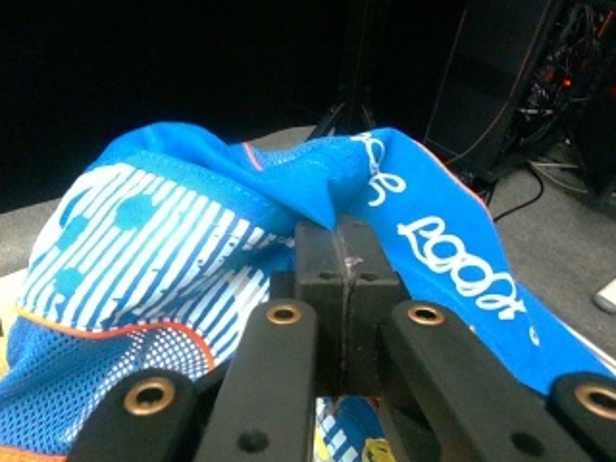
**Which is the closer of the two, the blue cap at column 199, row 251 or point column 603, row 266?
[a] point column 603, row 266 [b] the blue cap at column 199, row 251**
[b] the blue cap at column 199, row 251

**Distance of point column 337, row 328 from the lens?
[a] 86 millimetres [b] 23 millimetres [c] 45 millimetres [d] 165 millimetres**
[a] 86 millimetres

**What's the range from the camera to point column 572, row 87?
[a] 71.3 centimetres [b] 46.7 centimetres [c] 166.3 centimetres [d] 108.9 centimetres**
[c] 166.3 centimetres

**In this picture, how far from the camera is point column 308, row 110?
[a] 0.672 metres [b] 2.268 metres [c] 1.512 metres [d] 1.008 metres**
[c] 1.512 metres

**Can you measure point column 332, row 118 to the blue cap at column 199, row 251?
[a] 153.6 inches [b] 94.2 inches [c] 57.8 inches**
[c] 57.8 inches

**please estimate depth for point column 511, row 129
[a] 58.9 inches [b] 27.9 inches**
[a] 58.9 inches

